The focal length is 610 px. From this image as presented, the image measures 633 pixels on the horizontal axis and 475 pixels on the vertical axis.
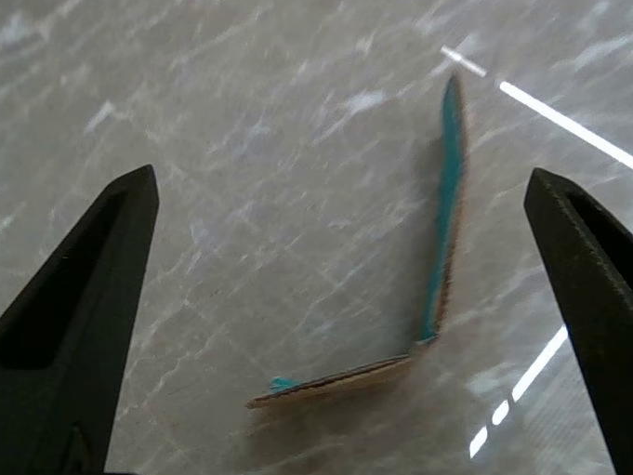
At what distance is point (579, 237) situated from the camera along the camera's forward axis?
0.331 feet

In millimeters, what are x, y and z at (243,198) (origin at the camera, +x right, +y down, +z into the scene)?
(-25, -13, 205)

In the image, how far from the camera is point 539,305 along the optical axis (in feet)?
0.587

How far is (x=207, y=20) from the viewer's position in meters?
0.233

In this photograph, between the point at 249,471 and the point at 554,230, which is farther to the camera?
the point at 249,471

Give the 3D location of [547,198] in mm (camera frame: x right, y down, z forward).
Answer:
(44, -8, 116)

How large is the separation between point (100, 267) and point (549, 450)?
0.133 metres

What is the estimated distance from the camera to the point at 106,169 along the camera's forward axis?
0.217m

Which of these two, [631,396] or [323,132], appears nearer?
[631,396]

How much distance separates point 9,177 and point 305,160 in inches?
4.47

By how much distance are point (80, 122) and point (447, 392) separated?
6.45 inches

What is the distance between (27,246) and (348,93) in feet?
0.415

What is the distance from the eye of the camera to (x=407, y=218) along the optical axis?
194 millimetres

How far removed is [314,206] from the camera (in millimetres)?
200

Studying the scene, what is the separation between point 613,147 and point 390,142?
69 mm

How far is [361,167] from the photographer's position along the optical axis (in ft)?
0.663

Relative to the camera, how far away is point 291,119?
0.697 feet

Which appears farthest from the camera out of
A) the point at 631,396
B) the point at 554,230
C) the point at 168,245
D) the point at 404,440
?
the point at 168,245

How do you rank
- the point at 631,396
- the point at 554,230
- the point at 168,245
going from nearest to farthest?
the point at 631,396
the point at 554,230
the point at 168,245

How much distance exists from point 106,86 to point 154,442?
0.440 feet

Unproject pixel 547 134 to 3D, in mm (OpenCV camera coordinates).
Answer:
(74, -33, 196)

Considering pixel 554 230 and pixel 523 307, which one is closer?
pixel 554 230

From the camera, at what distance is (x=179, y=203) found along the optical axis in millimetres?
208
